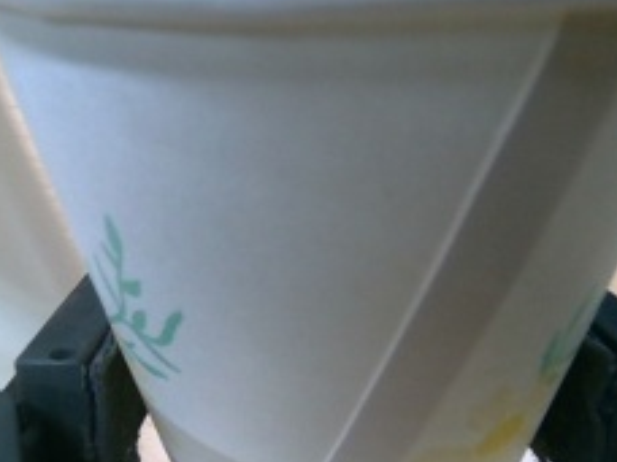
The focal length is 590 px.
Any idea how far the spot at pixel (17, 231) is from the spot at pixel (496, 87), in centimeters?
Straight line: 15.9 centimeters.

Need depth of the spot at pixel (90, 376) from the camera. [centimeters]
Somewhere near 6.9 centimeters.

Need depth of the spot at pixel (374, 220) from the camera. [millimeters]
Around 42 millimeters.

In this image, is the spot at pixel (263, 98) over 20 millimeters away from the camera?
yes

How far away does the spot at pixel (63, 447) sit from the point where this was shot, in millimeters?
Its depth is about 68 millimeters.

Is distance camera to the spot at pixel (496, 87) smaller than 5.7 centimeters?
yes

